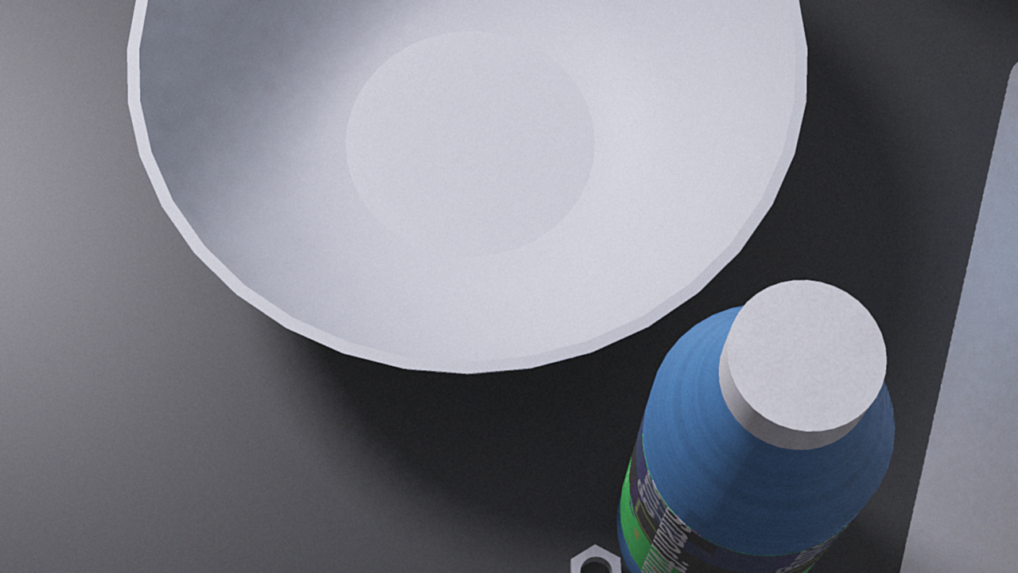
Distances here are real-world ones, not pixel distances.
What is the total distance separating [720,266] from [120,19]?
203mm

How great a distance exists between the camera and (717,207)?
454 mm

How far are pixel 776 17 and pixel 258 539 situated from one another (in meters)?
0.19

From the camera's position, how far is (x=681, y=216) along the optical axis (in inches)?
18.31

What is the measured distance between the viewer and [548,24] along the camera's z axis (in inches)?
19.84

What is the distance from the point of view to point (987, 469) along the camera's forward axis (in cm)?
46.3

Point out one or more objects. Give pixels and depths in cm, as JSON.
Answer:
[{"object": "bowl", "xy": [466, 161], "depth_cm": 49.0}]

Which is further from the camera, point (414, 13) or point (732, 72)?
point (414, 13)

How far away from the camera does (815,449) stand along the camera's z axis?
335 millimetres

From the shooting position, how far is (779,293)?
1.076 ft

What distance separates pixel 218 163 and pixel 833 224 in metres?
0.17

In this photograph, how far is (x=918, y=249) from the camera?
1.595 feet

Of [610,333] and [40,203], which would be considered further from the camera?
[40,203]

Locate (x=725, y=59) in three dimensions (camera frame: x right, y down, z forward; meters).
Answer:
(0.060, -0.063, 0.473)

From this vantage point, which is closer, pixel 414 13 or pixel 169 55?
pixel 169 55

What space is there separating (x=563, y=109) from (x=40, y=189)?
0.497 feet

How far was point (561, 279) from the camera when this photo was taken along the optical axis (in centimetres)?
47.2

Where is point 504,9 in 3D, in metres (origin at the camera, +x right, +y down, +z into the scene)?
(-0.001, -0.081, 0.506)
